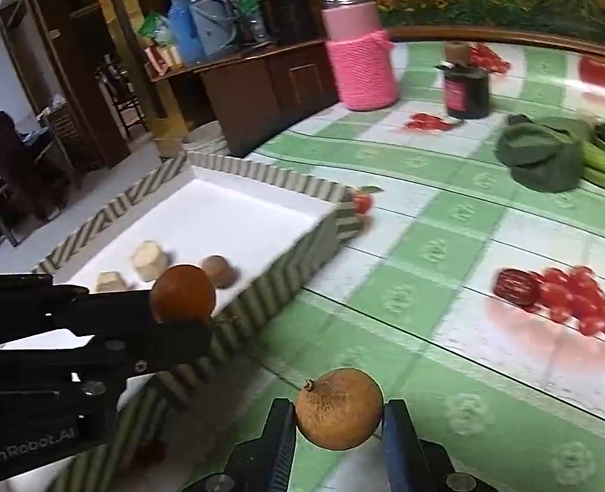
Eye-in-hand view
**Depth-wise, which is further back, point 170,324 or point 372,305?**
point 372,305

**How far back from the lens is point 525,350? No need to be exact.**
~172 millimeters

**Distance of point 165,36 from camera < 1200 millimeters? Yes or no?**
no

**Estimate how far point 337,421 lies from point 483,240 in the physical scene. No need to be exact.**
~187 millimeters

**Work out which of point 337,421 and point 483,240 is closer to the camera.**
point 337,421

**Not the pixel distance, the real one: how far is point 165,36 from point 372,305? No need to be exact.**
~1922 millimeters

